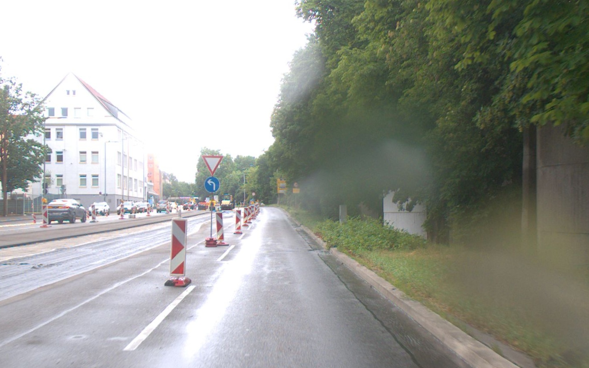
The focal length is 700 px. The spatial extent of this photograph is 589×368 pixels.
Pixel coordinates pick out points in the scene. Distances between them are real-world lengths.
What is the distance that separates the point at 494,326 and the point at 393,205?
27276mm

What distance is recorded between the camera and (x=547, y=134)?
16913mm

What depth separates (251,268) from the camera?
55.5 ft

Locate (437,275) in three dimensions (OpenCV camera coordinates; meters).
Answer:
(2.50, 1.52, 12.16)

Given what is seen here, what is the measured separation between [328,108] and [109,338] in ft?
111

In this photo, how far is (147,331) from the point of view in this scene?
8425mm

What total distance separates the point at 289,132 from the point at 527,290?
42658 mm

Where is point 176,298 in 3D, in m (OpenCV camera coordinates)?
(-1.94, 1.78, 11.38)

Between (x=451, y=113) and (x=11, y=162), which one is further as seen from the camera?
(x=11, y=162)

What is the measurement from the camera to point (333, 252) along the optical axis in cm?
2268

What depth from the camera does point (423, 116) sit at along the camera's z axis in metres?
20.5

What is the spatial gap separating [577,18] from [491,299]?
364cm

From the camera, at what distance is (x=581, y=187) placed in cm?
1570

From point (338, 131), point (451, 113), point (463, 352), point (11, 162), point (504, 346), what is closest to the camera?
point (504, 346)

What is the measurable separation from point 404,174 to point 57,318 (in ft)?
57.5

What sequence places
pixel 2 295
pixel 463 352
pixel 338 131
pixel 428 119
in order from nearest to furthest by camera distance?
pixel 463 352, pixel 2 295, pixel 428 119, pixel 338 131

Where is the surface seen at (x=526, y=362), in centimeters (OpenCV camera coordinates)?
(215, 157, 641)

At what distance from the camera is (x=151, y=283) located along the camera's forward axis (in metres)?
13.6

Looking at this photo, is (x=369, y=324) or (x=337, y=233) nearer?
(x=369, y=324)

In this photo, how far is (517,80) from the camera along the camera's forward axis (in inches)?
550

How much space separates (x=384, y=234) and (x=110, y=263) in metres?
8.65

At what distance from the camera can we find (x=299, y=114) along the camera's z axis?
50.8m
